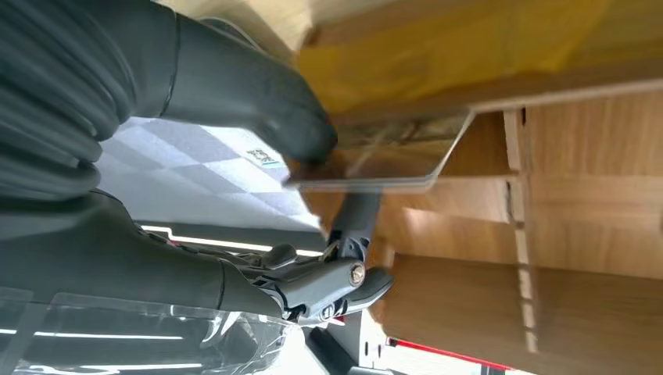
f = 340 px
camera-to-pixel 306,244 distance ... 3.7 m.
